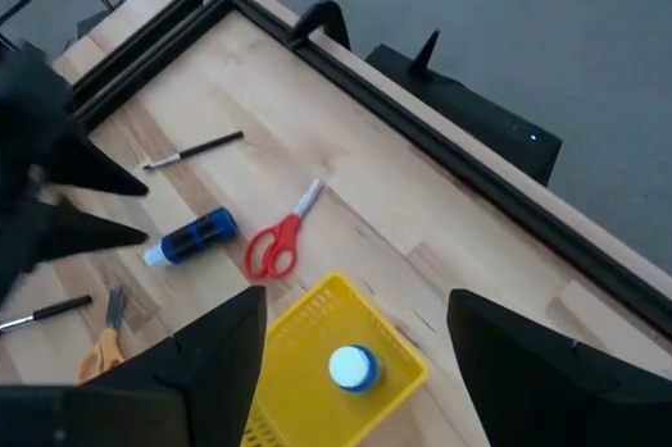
I need the width of the white cap near 349,364.
(A) 0.3 inches (B) 0.6 inches (C) 1.1 inches
C
How far would I have to move to get from the orange scissors near 281,249 to the black frame rail near 186,19 in a straight line?
(A) 10.5 inches (B) 15.2 inches (C) 22.1 inches (D) 7.2 inches
B
Is it the orange scissors near 281,249 or the white cap near 349,364 that's farther from the camera?
(A) the white cap (B) the orange scissors
B
Which of the black frame rail and the yellow tray is at the greater distance from the camera?
(A) the yellow tray (B) the black frame rail
B
